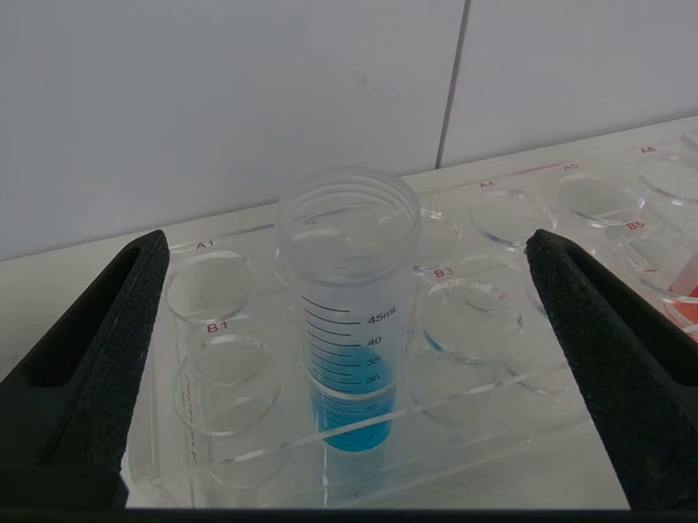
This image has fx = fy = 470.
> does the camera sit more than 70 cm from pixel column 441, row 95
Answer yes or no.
No
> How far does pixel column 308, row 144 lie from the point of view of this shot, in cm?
Maybe 26.7 cm.
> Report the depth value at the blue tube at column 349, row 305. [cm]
Approximately 9.8 cm.
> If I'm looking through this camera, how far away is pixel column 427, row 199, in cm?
Looks like 28.8 cm.
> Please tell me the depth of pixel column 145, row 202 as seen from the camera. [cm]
Close to 25.9 cm.
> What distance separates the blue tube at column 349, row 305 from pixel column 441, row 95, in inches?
The distance is about 8.4 in.
